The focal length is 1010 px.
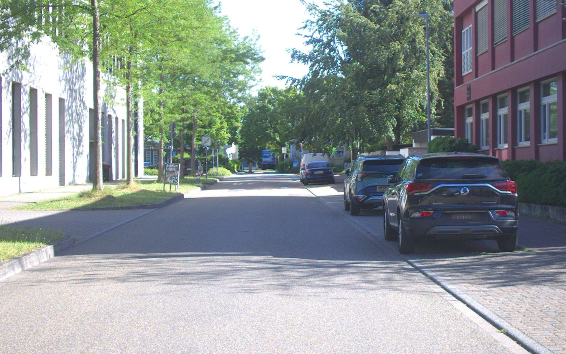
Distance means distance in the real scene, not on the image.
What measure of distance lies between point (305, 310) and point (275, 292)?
4.31 ft

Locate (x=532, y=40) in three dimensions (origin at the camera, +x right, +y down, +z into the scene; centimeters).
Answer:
(812, -426, 3262)

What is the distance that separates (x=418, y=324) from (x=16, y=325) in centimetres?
376

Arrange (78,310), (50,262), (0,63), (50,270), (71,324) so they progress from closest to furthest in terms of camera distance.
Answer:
(71,324) < (78,310) < (50,270) < (50,262) < (0,63)

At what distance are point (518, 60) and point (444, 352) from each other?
27291mm

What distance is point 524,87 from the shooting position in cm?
3267

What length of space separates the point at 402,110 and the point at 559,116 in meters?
26.8

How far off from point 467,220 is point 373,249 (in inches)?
90.7

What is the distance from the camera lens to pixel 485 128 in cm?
3979

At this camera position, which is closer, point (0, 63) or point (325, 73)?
point (0, 63)

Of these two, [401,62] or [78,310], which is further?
[401,62]

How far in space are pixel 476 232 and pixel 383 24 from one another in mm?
41431

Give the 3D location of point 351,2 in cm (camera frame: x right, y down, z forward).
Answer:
(398, -963, 5721)

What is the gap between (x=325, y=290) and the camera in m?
11.8

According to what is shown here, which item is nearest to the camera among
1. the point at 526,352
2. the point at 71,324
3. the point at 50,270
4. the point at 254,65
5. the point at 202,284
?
the point at 526,352

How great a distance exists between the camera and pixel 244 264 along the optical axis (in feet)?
48.0

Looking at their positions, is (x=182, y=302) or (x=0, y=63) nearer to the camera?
(x=182, y=302)

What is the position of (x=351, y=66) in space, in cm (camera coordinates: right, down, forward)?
(413, -627, 5945)

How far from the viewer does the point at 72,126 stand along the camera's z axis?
1991 inches

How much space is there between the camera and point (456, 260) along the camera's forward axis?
1517 cm

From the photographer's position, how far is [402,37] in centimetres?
5648

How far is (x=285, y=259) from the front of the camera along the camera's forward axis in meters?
15.4

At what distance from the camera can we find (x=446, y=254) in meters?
16.3
